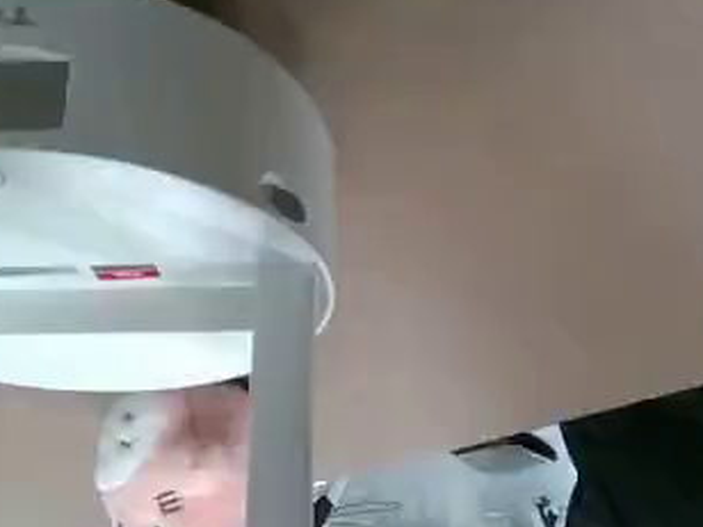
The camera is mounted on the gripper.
Ranking the spot at pixel [564, 240] and the spot at pixel [615, 110] by depth, the farther comes out as the spot at pixel [564, 240].
The distance separating the spot at pixel [46, 473] and the spot at pixel [564, 240] is roughly 0.366 m.
The spot at pixel [551, 142] appears at a camera distance of 0.265 m.
The spot at pixel [46, 473] has a depth from the camera of 0.534 m.
In the real scene, the spot at pixel [238, 500] and the spot at pixel [615, 110] are separated by 0.227 m, point to point.
